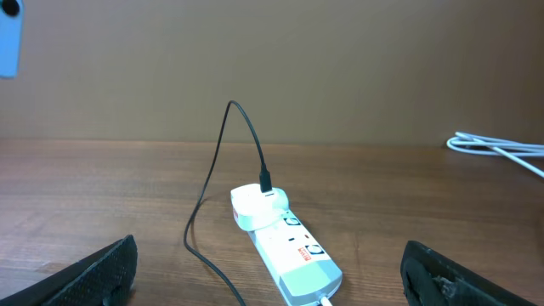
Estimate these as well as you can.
Question: Lateral offset direction of the white plug block located at (x=259, y=207) relative to the TCP: left or right?
Answer: left

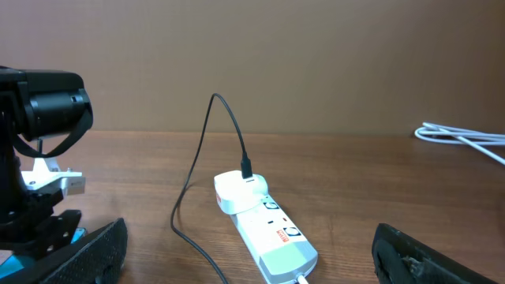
Question: Lateral offset direction of the white plug block located at (x=241, y=192) relative to the TCP: left or right?
Answer: left

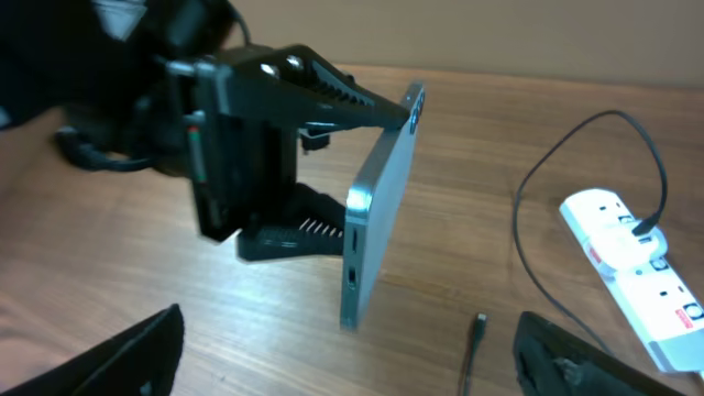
Question: Lateral offset direction of the white plug block located at (x=661, y=307) relative to the TCP: left or right?
Answer: right

